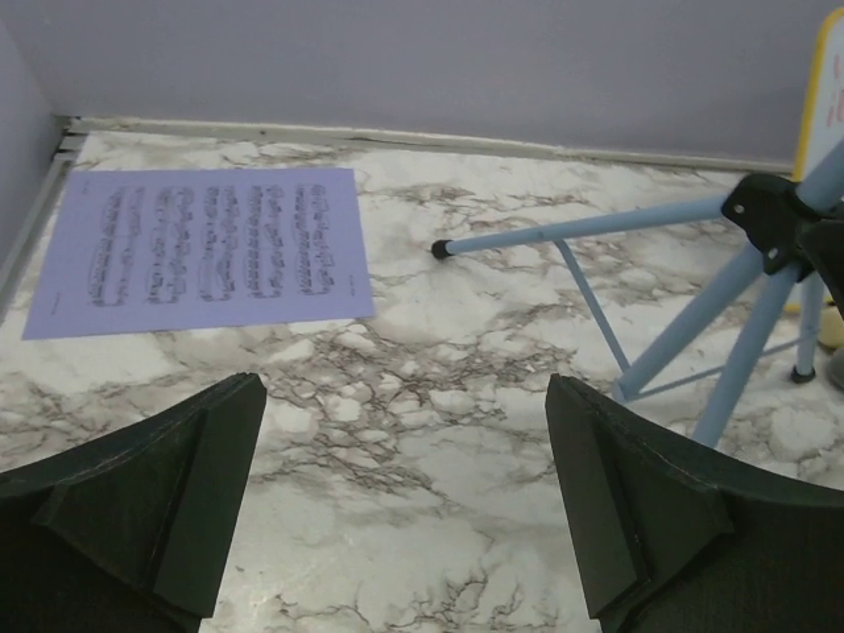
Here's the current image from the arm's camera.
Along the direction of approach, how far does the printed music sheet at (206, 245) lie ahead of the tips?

0.304 m or so.

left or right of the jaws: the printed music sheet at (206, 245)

Confirmed: left.

